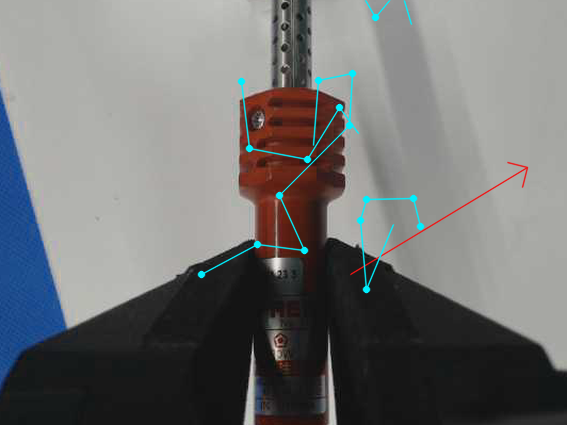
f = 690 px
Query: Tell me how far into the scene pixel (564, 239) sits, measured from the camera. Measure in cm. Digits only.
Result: 20.7
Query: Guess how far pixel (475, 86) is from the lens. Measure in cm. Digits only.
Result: 20.8
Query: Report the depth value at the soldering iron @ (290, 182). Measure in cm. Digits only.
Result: 14.9
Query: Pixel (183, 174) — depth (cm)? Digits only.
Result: 21.7
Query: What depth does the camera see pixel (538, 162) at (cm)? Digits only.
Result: 20.7
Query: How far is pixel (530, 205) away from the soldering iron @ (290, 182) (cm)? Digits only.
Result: 9.3
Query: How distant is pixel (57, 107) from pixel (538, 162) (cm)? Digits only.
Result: 14.9
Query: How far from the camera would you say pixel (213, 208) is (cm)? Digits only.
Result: 21.6
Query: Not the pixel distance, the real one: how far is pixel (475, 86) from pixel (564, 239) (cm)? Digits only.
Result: 5.3
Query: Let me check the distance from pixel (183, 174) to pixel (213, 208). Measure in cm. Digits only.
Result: 1.4
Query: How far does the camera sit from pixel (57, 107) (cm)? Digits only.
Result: 22.0
